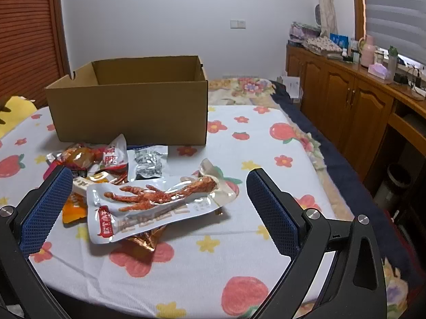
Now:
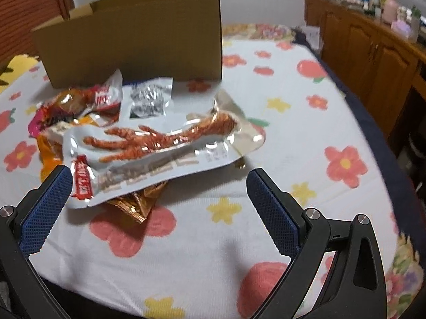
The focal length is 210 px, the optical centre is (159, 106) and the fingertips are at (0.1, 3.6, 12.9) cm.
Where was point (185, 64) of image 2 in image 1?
[177, 133]
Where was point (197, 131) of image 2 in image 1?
[188, 190]
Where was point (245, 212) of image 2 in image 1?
[223, 244]
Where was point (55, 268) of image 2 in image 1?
[83, 288]
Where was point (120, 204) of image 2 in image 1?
[135, 240]
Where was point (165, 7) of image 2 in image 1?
[164, 88]
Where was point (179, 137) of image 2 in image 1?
[176, 194]
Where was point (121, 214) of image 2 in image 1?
[135, 247]
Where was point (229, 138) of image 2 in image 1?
[211, 194]
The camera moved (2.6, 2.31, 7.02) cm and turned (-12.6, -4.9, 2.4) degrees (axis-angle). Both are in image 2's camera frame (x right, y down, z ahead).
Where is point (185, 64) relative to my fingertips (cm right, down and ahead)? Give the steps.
Match in image 1: (177, 133)
Lens distortion: too large to triangulate
Estimated depth ≈ 29.3 cm
Right of the camera ≈ 3.7 cm
Down from the camera ≈ -6.0 cm
Offset = (right, down, depth) - fingertips = (3.7, -6.0, 29.3) - (0.1, 3.6, 12.9) = (3.6, -9.6, 16.4) cm
Would the fingertips close on that exact spot? no
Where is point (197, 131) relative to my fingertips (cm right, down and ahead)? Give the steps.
Match in image 1: (188, 190)
Lens distortion: too large to triangulate
Estimated depth ≈ 16.9 cm
Right of the camera = (x - centre x) * depth / focal length = (197 - 159) * 16.9 / 210 = 3.1 cm
Down from the camera = (y - centre y) * depth / focal length = (131 - 106) * 16.9 / 210 = 2.0 cm
Offset = (right, down, depth) - fingertips = (3.1, 2.0, 16.9) - (0.1, 3.6, 12.9) = (3.0, -1.6, 4.0) cm
Would the fingertips close on that exact spot? no
